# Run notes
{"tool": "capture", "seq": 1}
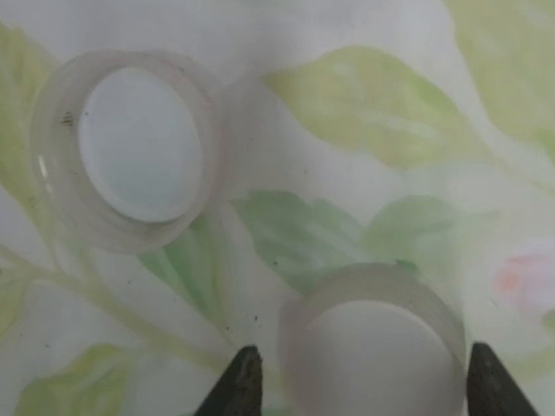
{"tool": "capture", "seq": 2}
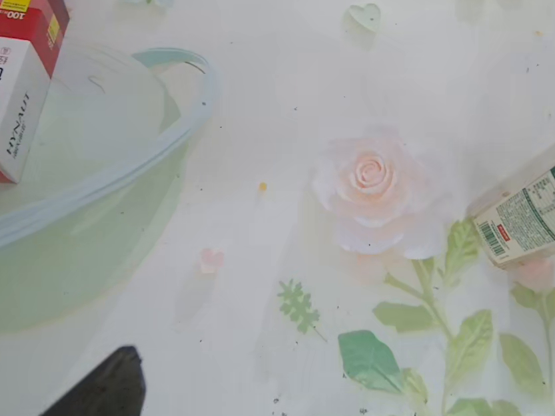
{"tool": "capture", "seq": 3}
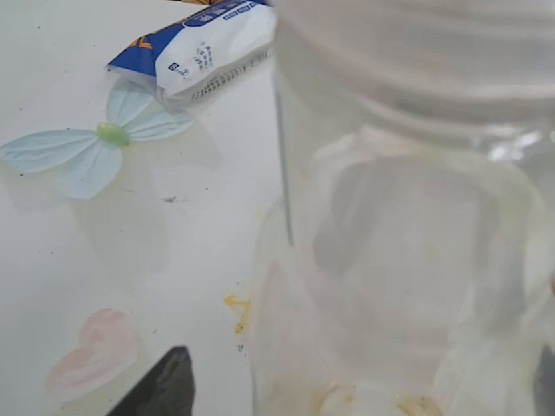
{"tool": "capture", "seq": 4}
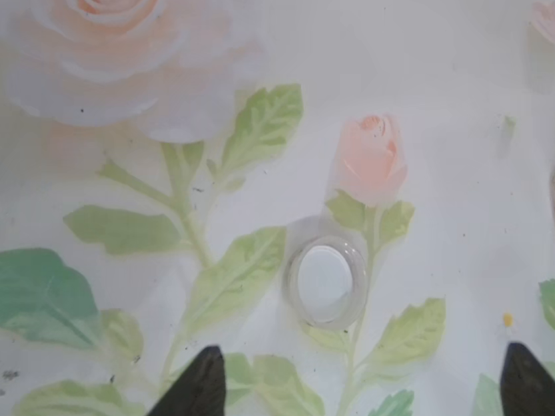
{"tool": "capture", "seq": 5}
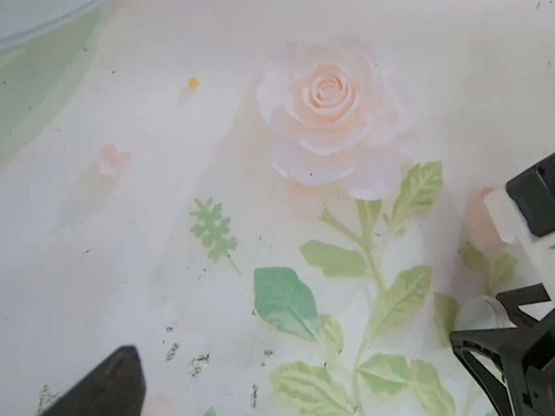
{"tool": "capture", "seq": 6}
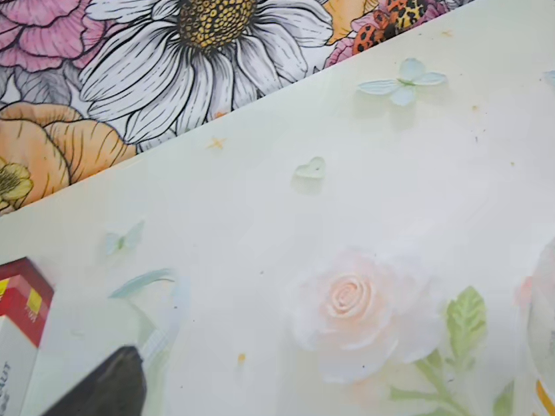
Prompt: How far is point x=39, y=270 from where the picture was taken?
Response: 19.4 inches

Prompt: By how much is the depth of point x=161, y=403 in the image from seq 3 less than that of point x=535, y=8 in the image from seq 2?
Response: 14.2 inches

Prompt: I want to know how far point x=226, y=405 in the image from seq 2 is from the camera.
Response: 12.2 inches

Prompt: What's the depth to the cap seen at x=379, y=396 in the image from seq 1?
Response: 4.0 inches

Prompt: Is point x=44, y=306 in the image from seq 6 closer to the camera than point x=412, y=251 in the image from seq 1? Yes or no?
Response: no

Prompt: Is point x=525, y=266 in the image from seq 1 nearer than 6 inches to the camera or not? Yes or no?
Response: yes

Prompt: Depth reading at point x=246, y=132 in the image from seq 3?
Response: 12.2 inches

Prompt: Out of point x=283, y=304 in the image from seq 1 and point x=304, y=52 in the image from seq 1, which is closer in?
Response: point x=304, y=52 in the image from seq 1

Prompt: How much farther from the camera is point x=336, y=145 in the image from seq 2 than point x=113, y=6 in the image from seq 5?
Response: 3.6 inches

